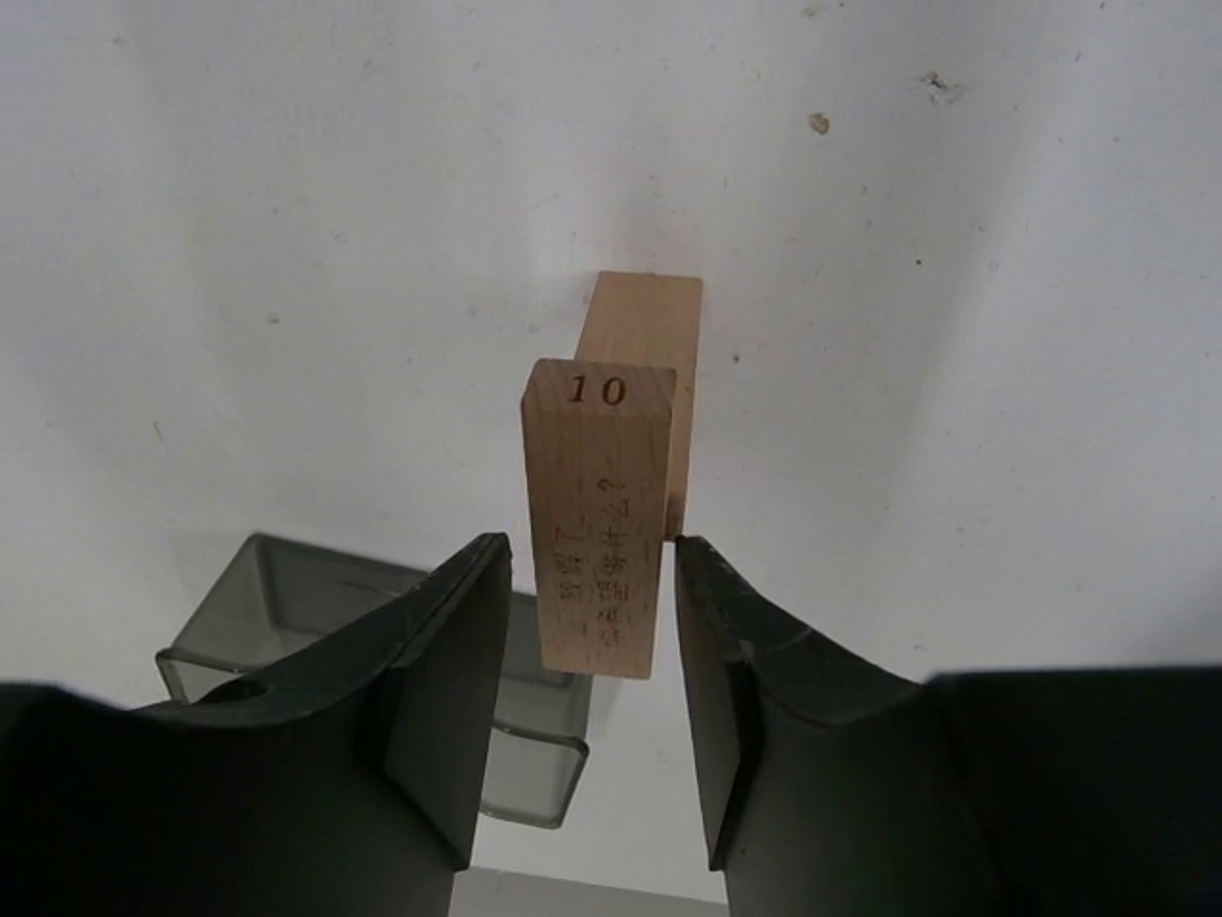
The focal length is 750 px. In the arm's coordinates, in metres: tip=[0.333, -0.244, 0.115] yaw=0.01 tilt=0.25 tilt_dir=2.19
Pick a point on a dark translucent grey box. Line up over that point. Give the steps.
Dark translucent grey box: at (316, 591)
Spot straight below the gripper: (587, 550)
Offset right in the picture ≈ -0.145 m
Offset up in the picture ≈ -0.144 m
Picture right, in the arm's axes = (cos(yaw), sin(yaw)) = (cos(0.01), sin(0.01)) = (1.000, 0.010)
Picture up, in the arm's axes = (-sin(yaw), cos(yaw)) = (-0.010, 1.000)
Move = offset right * picture right + offset up * picture up = -0.145 * (1.000, 0.010) + (-0.144) * (-0.010, 1.000) = (-0.144, -0.145) m
New position = tip + move = (0.333, -0.244) + (-0.144, -0.145) = (0.189, -0.389) m
Length of the move = sqrt((-0.144)^2 + (-0.145)^2) = 0.204 m
Lined up before the move (within 0.02 m)? 0.204 >= 0.02, so no
